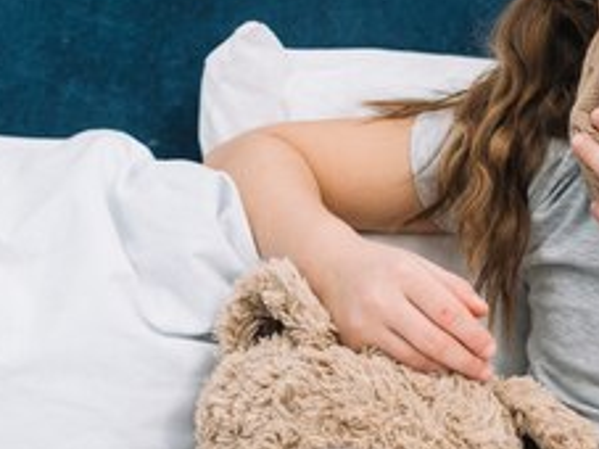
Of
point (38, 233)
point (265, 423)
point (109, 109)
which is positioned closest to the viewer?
point (265, 423)

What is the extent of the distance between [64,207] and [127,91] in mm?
228

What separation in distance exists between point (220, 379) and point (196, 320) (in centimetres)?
11

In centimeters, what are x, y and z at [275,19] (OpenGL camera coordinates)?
(-2, 16, -131)

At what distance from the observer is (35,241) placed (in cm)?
109

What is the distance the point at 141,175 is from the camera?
3.74 ft

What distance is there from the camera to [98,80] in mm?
1313

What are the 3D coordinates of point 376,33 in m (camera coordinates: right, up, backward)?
(0.06, 0.15, -1.32)

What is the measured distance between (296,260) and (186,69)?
29cm

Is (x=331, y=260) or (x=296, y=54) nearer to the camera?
(x=331, y=260)

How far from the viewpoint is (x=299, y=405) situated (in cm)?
93

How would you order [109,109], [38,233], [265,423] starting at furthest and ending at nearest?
[109,109] → [38,233] → [265,423]

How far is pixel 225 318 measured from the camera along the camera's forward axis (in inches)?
39.6

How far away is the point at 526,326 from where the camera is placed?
1186mm

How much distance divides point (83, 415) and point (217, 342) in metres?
0.10

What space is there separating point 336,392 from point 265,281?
95mm

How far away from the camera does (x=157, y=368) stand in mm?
1060

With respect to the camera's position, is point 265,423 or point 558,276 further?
point 558,276

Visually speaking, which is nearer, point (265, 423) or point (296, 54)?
point (265, 423)

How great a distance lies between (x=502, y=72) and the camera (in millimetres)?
1180

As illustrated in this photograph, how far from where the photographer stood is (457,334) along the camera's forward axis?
0.96 metres

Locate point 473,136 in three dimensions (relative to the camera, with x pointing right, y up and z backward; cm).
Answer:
(12, 6, -116)

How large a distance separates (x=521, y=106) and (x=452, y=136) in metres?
0.05
